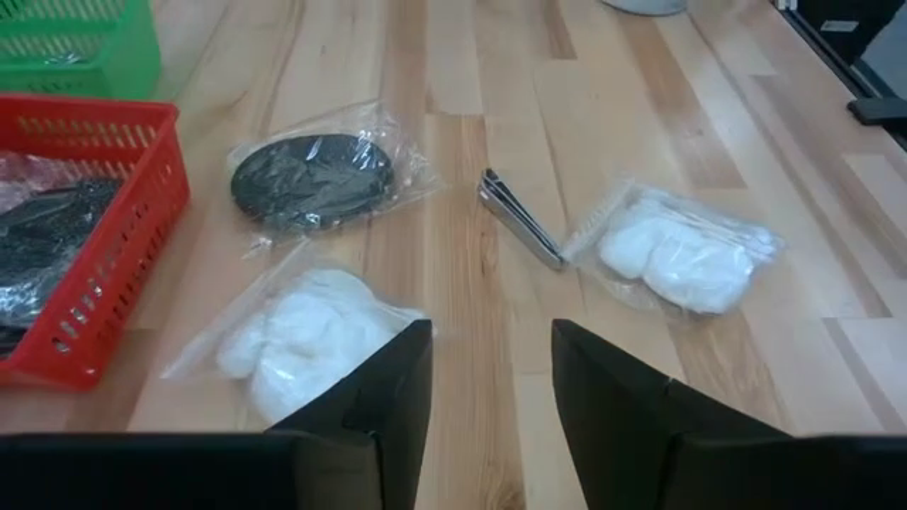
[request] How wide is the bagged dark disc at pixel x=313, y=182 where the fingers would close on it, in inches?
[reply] 3.9 inches
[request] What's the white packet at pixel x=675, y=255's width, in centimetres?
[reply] 9.5 centimetres
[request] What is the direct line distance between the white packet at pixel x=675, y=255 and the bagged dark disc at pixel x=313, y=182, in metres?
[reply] 0.216 metres
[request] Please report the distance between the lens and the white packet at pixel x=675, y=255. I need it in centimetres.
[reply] 24.9 centimetres
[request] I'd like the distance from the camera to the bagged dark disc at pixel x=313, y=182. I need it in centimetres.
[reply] 28.5 centimetres
